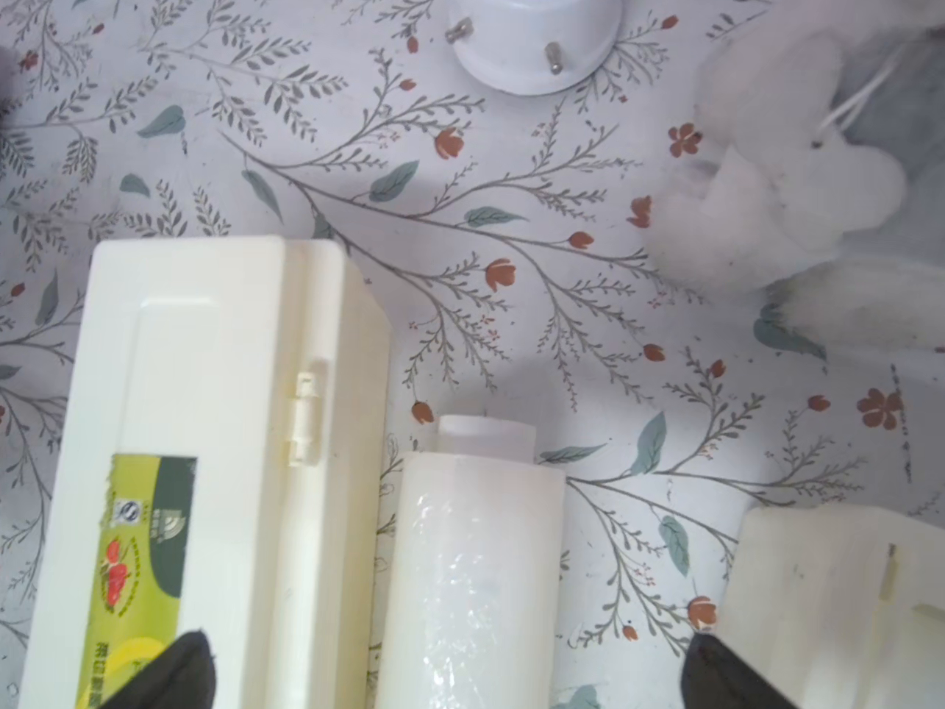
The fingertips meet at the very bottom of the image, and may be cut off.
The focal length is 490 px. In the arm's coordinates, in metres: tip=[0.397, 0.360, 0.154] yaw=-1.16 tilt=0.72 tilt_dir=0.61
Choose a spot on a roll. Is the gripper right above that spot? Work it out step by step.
Roll: at (467, 601)
Where the gripper would land: (490, 600)
Gap right in the picture ≈ -0.008 m
Gap up in the picture ≈ 0.000 m
Picture right, in the arm's axes = (cos(yaw), sin(yaw)) = (cos(-1.16), sin(-1.16)) = (0.399, -0.917)
Picture up, in the arm's axes = (-sin(yaw), cos(yaw)) = (0.917, 0.399)
Move = gap right · picture right + gap up · picture up = -0.008 · (0.399, -0.917) + 0.000 · (0.917, 0.399) = (-0.003, 0.007) m
Goal = tip + move = (0.397, 0.360) + (-0.003, 0.007) = (0.394, 0.367) m
Distance to move = √((-0.003)² + 0.007²) = 0.008 m
Lined up (within 0.02 m)? 0.008 < 0.02, so yes
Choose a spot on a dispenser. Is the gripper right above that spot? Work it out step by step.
Dispenser: at (222, 411)
Where the gripper would land: (490, 600)
Gap right in the picture ≈ -0.081 m
Gap up in the picture ≈ 0.056 m
Picture right, in the arm's axes = (cos(yaw), sin(yaw)) = (cos(-1.16), sin(-1.16)) = (0.399, -0.917)
Picture up, in the arm's axes = (-sin(yaw), cos(yaw)) = (0.917, 0.399)
Move = gap right · picture right + gap up · picture up = -0.081 · (0.399, -0.917) + 0.056 · (0.917, 0.399) = (0.019, 0.097) m
Goal = tip + move = (0.397, 0.360) + (0.019, 0.097) = (0.416, 0.457) m
Distance to move = √(0.019² + 0.097²) = 0.099 m
Lined up (within 0.02 m)? 0.099 ≥ 0.02, so no
